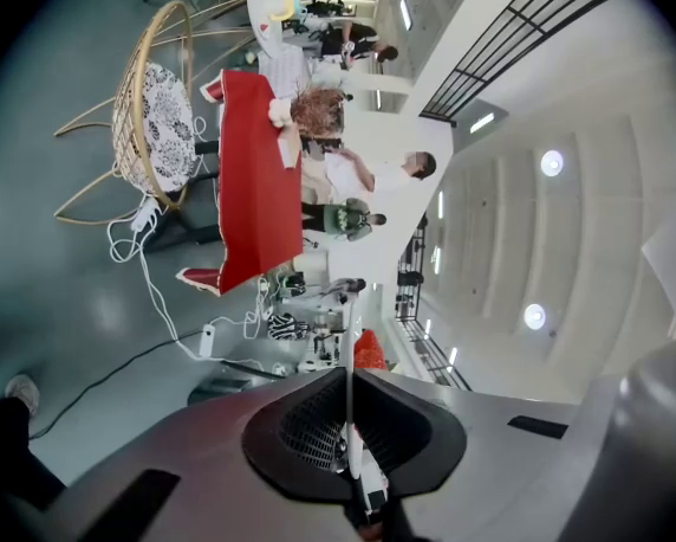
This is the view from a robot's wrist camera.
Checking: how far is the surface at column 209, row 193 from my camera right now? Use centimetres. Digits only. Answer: 112
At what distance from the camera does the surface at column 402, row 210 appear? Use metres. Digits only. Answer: 3.57
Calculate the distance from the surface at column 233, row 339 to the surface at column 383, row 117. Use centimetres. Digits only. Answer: 465
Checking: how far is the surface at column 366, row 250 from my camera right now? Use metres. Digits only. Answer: 3.72
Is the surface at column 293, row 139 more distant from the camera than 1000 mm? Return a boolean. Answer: False
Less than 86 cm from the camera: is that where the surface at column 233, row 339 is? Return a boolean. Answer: False
